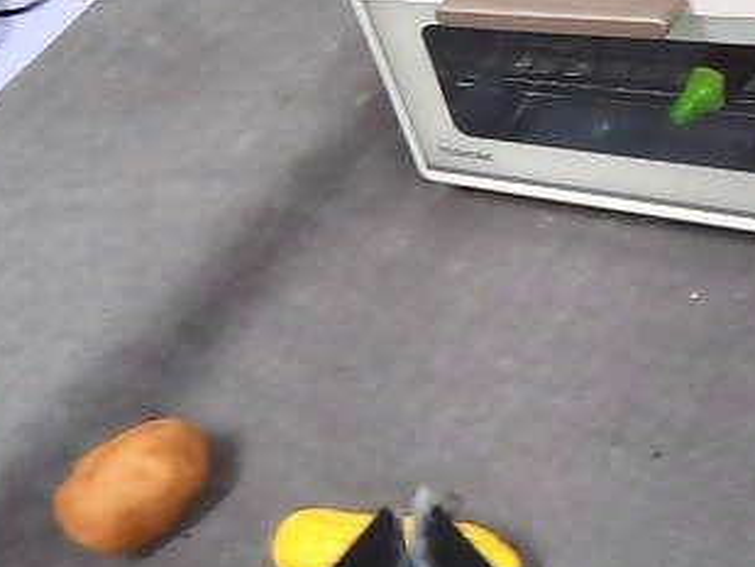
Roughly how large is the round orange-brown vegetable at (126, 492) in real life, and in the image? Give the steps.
Physical size ≈ 9.3 cm
Edge pixels: (64, 528), (209, 445)
Apparent size = sqrt((209 - 64)^2 + (528 - 445)^2) = 167 px
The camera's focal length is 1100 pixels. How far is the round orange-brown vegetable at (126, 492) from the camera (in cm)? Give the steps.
Depth = focal length * physical size / apparent size = 1100 * 9.3 / 167 = 61.3 cm
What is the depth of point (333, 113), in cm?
89.8
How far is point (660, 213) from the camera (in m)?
0.680
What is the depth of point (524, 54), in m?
0.637
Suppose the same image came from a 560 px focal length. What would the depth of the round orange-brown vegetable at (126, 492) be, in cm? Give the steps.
Depth = focal length * physical size / apparent size = 560 * 9.3 / 167 = 31.2 cm
